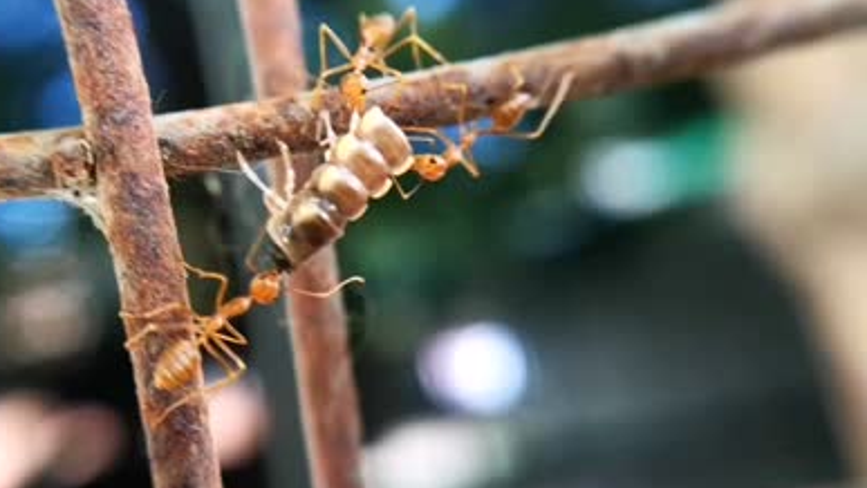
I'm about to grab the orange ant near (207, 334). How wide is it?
0.006m
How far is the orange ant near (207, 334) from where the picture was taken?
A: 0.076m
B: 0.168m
A
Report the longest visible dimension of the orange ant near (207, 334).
0.011m
